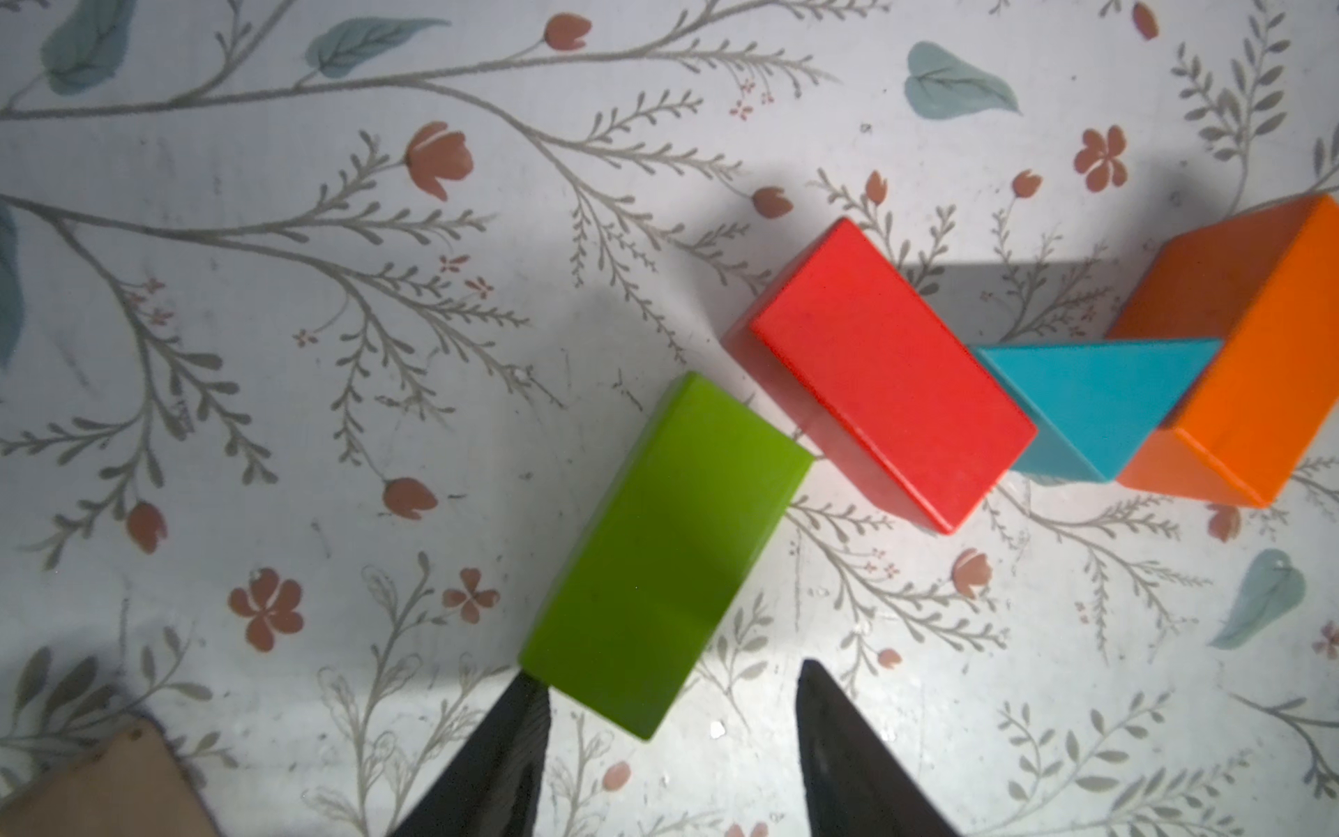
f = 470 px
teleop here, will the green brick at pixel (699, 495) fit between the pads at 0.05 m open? Yes
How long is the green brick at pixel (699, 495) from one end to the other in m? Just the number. 0.060
